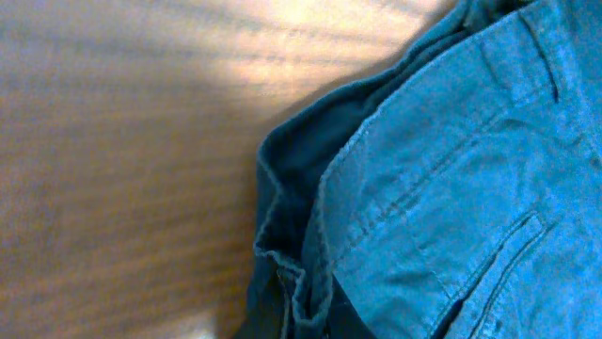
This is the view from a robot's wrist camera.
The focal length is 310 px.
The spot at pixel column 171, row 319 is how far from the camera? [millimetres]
103 mm
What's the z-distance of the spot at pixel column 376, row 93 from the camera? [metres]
0.149 m
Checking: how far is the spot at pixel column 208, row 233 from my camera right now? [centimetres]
11.2 cm
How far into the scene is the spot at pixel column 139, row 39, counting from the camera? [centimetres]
11.4 cm
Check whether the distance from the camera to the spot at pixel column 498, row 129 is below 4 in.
No
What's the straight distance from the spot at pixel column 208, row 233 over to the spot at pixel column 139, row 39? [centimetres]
7.7 cm
